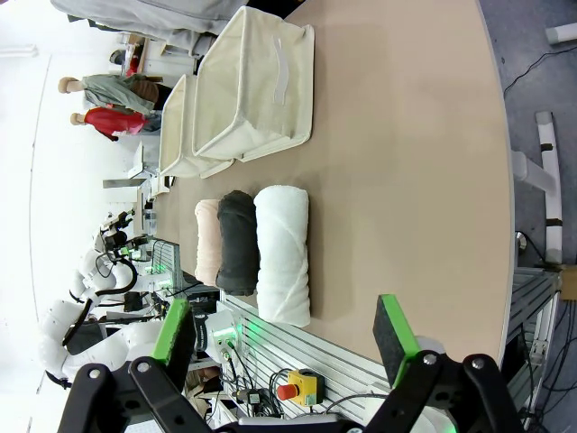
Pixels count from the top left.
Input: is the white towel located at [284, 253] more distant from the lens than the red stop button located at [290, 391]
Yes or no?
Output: no
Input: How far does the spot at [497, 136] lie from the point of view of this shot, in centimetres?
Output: 26.1 centimetres
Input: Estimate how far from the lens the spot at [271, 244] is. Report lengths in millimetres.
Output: 479 millimetres
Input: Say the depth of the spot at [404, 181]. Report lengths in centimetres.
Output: 36.2 centimetres
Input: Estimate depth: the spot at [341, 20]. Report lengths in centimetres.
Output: 44.4 centimetres
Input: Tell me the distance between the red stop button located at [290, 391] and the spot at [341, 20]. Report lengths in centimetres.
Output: 75.2 centimetres
